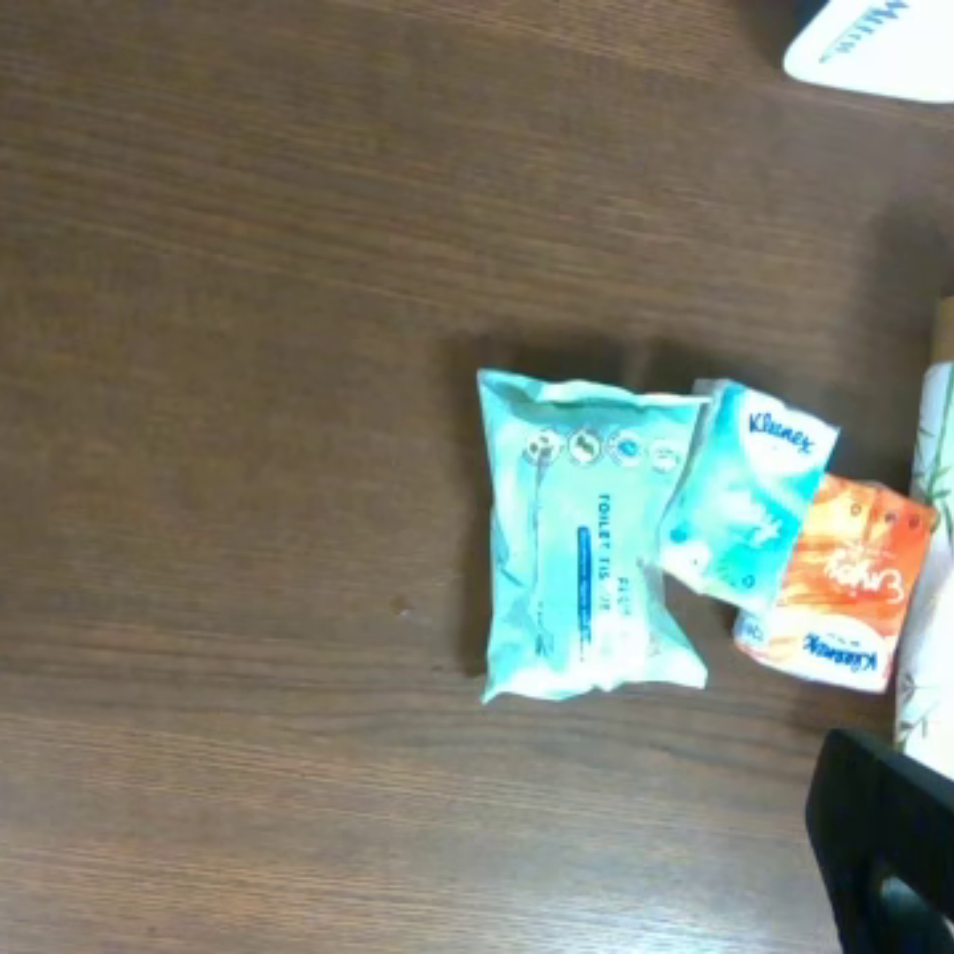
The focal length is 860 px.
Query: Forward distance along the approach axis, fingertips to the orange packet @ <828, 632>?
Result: 19.6 cm.
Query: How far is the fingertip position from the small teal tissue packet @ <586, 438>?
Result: 22.7 cm.
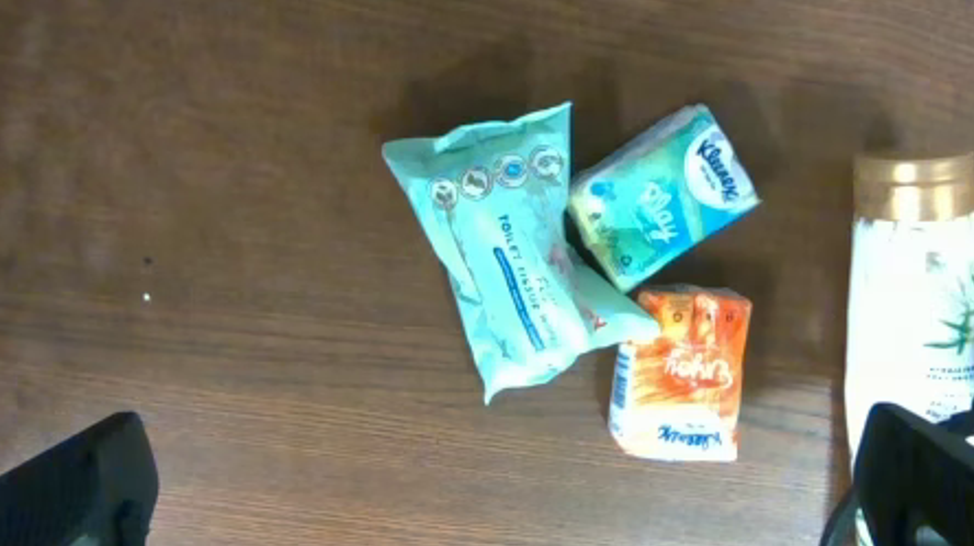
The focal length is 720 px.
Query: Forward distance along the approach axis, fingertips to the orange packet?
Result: 17.2 cm.
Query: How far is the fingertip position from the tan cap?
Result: 28.1 cm.
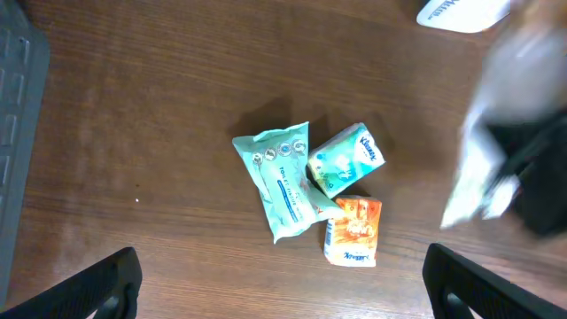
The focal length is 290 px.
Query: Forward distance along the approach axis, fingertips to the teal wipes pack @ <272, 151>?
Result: 19.6 cm.
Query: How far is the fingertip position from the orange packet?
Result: 23.5 cm.
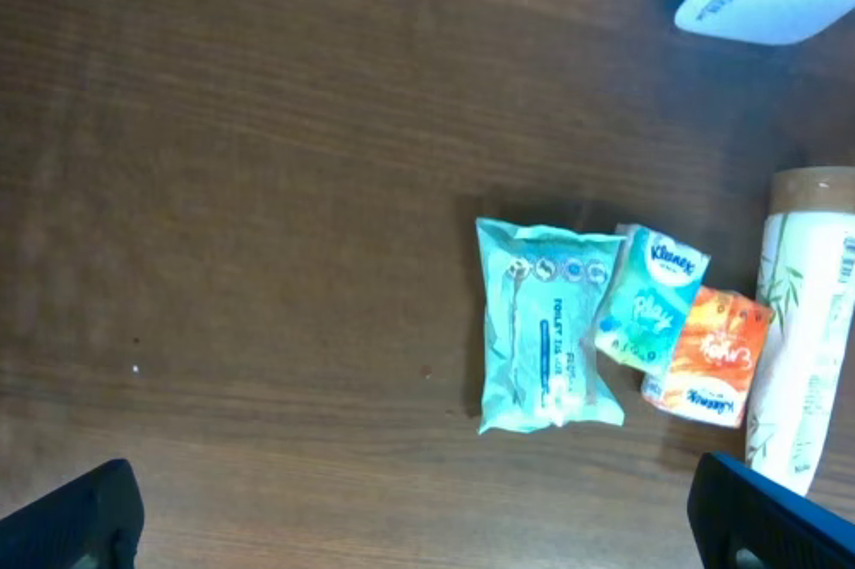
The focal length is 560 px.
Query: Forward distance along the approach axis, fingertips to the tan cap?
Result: 22.9 cm.
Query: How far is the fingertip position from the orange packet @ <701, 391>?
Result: 28.4 cm.
